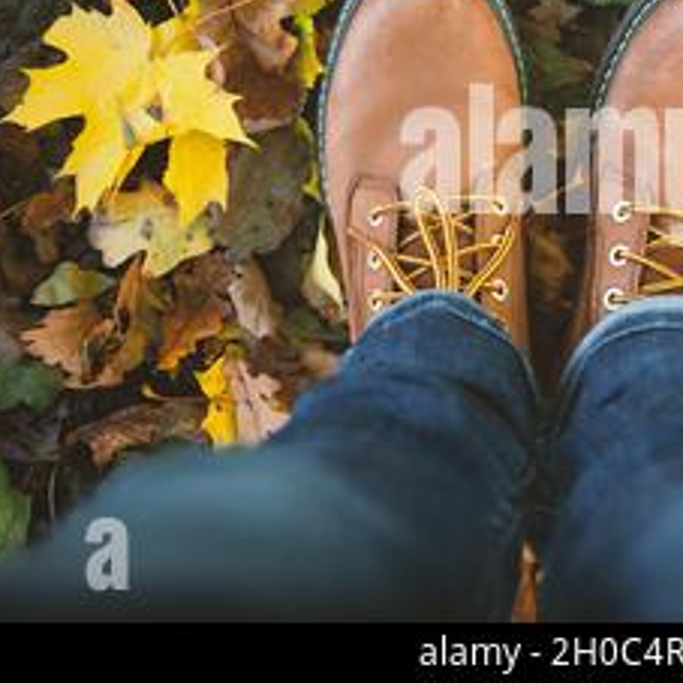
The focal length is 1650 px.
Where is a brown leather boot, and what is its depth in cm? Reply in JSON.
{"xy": [422, 88], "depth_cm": 90.6}
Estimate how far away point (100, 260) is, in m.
0.896
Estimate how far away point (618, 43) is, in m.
0.886
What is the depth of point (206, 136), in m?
0.860
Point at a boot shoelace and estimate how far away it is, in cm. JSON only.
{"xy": [440, 248], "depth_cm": 87.8}
